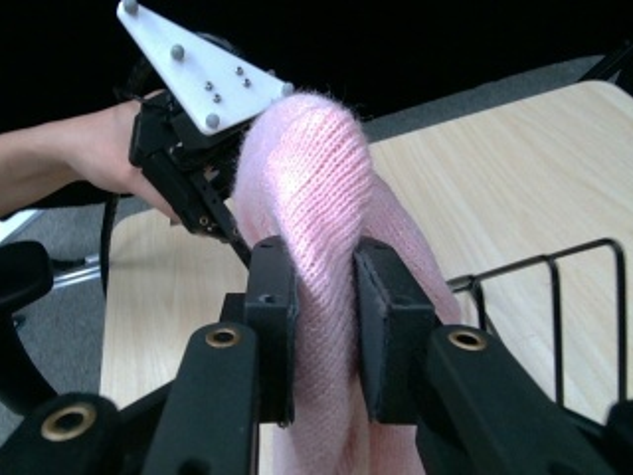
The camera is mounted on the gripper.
[request] Please tell me the depth of the point at (218,88) as seen from the camera. A rough figure will do. Spell it out.
[reply] twenty-one centimetres
[request] What distance separates the point at (169,46) from the camera? A rough figure will do. Spell it out.
[reply] twenty centimetres
[request] Report the depth value at the point at (18,402). A rough figure will do. Spell it out.
[reply] fifty-three centimetres
[request] Could you check if the point at (236,369) is closer to the camera than 3 centimetres? (Y/N)
[reply] N
[request] Am I right that the point at (588,204) is closer to the camera than the point at (351,321), or not? (Y/N)
[reply] N
